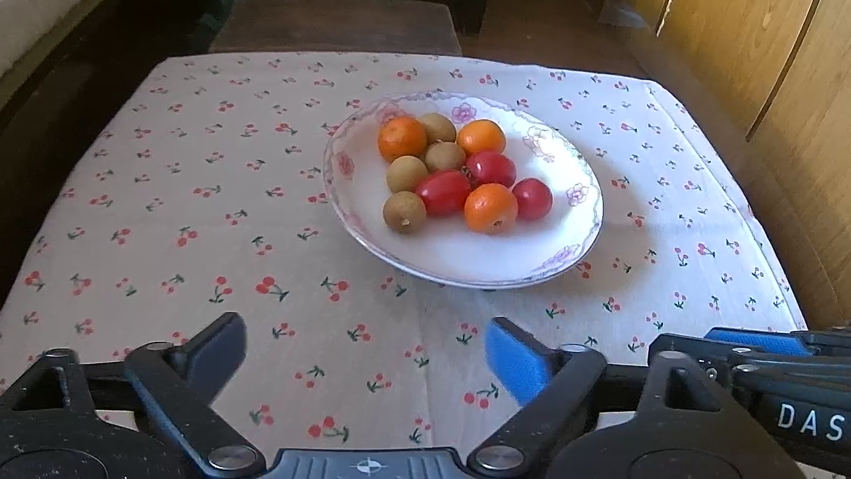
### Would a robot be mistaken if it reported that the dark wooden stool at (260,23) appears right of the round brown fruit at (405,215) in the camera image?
yes

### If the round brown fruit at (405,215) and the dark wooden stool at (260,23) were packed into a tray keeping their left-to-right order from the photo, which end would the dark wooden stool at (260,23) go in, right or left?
left

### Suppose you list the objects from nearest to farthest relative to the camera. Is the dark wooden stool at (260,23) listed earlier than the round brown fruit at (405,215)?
no

